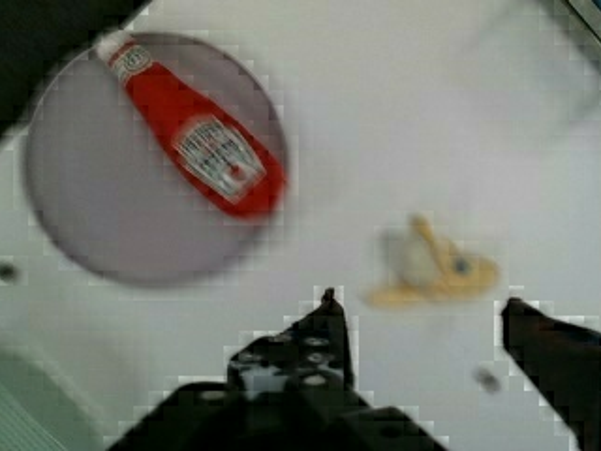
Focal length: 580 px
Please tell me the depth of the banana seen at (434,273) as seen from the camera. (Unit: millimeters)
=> 576 millimeters
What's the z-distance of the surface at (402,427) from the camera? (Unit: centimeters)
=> 9 centimeters
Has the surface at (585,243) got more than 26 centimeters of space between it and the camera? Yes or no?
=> yes
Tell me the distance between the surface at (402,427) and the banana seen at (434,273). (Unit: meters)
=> 0.50 meters
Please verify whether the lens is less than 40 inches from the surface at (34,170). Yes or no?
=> yes
